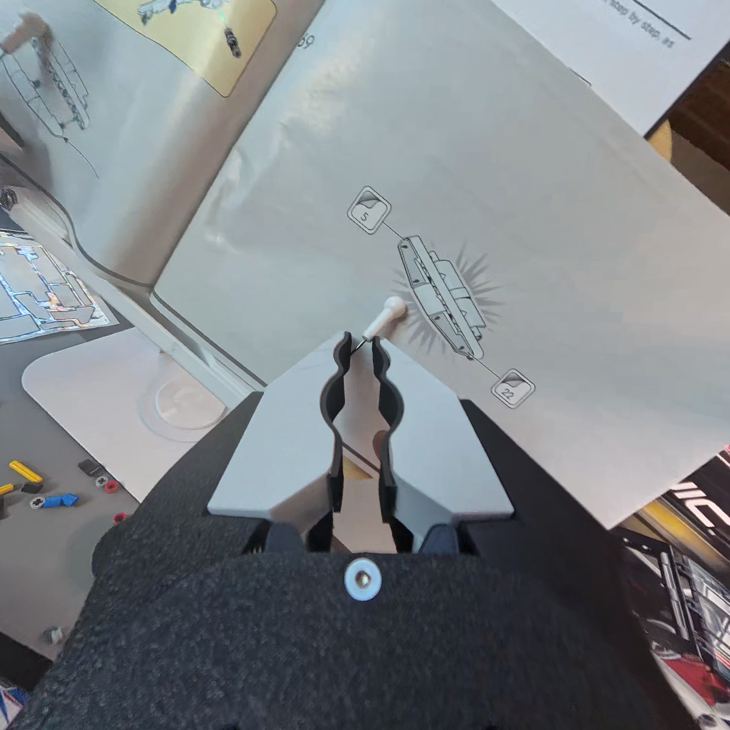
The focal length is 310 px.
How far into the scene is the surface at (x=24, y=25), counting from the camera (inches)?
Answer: Depth: 6.2 inches.
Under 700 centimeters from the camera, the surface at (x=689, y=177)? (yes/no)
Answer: yes
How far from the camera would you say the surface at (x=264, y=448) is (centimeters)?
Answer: Approximately 7.7 centimeters.
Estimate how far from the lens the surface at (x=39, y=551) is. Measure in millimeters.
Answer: Depth: 203 millimeters.
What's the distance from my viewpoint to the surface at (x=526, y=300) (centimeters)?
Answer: Looks like 14.3 centimeters.
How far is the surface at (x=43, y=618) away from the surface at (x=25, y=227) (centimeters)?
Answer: Around 23.1 centimeters.
